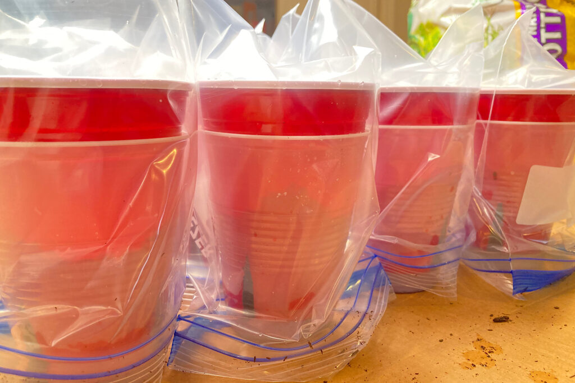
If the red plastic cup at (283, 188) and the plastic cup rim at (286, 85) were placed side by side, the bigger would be the red plastic cup.
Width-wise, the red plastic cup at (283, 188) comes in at 3.2 inches.
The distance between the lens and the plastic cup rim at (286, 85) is 12.2 inches.
